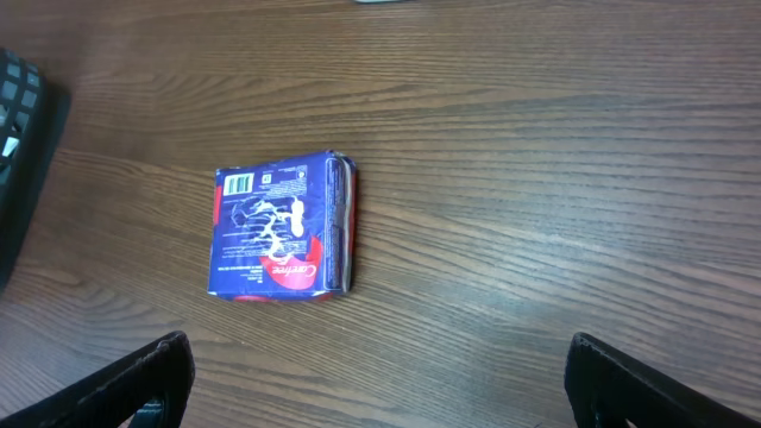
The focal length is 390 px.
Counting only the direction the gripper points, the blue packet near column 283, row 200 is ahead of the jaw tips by 22.7 cm.
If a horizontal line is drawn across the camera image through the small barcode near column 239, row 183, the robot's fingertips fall below it.
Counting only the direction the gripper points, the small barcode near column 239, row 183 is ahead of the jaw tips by 25.3 cm.
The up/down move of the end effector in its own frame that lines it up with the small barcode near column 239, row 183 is 4.9 cm down.
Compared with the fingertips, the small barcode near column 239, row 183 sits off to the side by 12.5 cm to the left.
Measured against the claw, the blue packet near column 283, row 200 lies left.
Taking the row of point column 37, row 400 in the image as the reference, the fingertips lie above it.
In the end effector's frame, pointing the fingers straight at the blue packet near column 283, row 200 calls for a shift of 8.0 cm to the left and 5.4 cm down.
